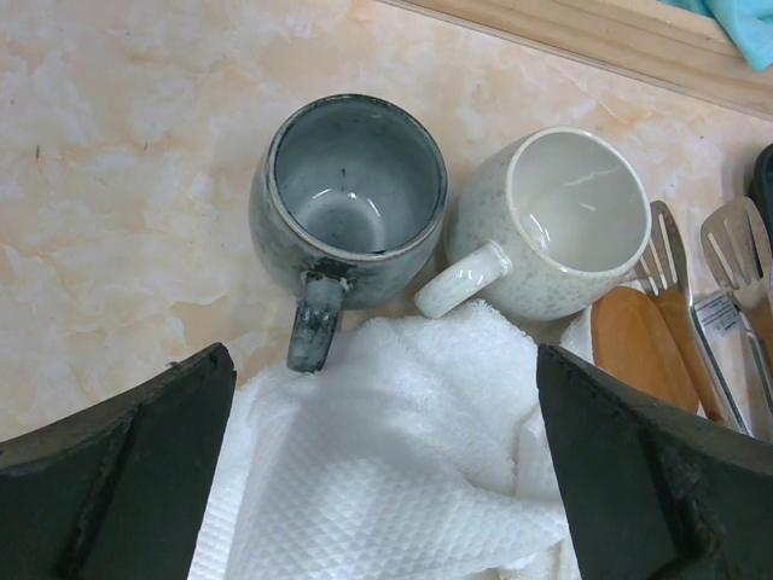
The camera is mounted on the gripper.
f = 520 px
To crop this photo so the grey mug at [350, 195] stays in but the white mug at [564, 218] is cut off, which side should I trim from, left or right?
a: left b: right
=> b
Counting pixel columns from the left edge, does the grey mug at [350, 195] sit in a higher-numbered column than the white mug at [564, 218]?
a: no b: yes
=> a
